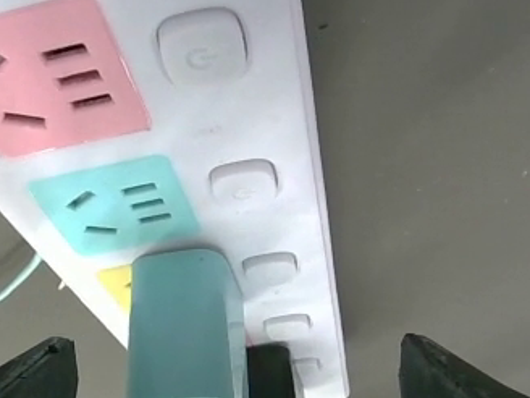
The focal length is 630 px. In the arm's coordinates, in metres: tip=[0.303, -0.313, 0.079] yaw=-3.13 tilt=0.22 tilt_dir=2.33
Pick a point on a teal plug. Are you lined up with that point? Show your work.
Teal plug: at (188, 369)
Where the gripper would land: (216, 233)
Gap right in the picture ≈ -0.011 m
Gap up in the picture ≈ -0.005 m
Picture right, in the arm's axes = (cos(yaw), sin(yaw)) = (cos(-3.13), sin(-3.13)) = (-1.000, -0.012)
Picture up, in the arm's axes = (-sin(yaw), cos(yaw)) = (0.012, -1.000)
Move = gap right * picture right + gap up * picture up = -0.011 * (-1.000, -0.012) + (-0.005) * (0.012, -1.000) = (0.011, 0.005) m
Target = tip + move = (0.303, -0.313) + (0.011, 0.005) = (0.314, -0.308) m
Length of the move = sqrt(0.011^2 + 0.005^2) = 0.012 m
Lined up (within 0.02 m)? 0.012 < 0.02, so yes
